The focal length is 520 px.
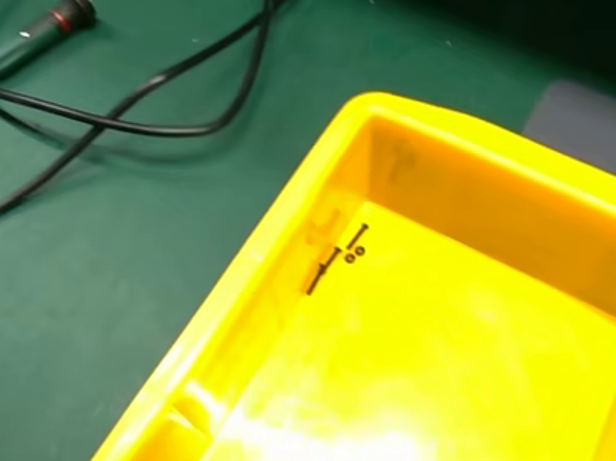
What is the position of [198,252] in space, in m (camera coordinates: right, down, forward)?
(-0.051, 0.010, 0.250)

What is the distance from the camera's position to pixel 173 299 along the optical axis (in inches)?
9.44

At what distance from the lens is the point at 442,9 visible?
32.1cm

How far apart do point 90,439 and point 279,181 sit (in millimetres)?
143

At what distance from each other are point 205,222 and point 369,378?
0.108 m

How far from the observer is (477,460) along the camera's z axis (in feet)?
0.646

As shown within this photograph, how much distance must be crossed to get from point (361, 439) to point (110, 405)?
105 millimetres

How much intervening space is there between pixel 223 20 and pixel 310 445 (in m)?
0.242

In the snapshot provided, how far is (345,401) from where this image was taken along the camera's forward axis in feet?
0.694

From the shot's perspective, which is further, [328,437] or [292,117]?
[292,117]

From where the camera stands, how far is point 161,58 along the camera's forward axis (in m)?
0.307

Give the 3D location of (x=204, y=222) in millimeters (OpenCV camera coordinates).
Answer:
(-50, -4, 258)

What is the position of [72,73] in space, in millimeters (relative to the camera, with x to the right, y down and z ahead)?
(-127, -84, 304)

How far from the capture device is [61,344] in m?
0.232

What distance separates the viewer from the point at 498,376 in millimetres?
212

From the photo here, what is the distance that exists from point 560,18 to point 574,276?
17.5cm

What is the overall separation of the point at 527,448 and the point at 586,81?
0.663 feet

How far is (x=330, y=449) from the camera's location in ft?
0.665

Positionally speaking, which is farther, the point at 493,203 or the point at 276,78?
the point at 276,78

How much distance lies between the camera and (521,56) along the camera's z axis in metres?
0.299

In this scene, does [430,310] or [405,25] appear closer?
[430,310]
